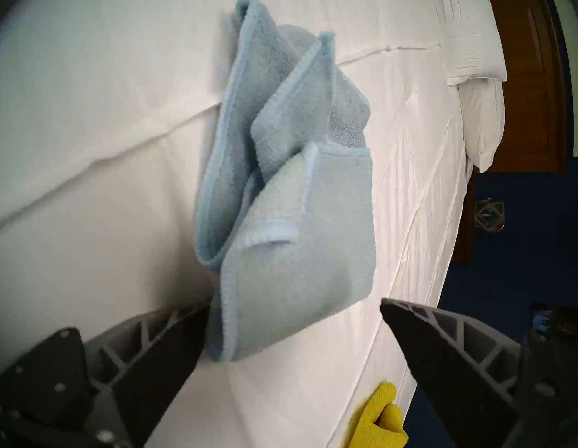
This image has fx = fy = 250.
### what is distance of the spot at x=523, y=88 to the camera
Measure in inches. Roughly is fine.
It's 45 in away.

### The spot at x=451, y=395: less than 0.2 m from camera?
yep

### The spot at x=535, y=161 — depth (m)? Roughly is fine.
Close to 1.29 m.

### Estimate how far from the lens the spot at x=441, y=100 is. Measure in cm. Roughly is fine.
Roughly 57 cm from the viewpoint.

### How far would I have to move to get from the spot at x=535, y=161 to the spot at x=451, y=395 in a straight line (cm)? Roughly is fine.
roughly 200 cm

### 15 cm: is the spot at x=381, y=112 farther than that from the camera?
yep

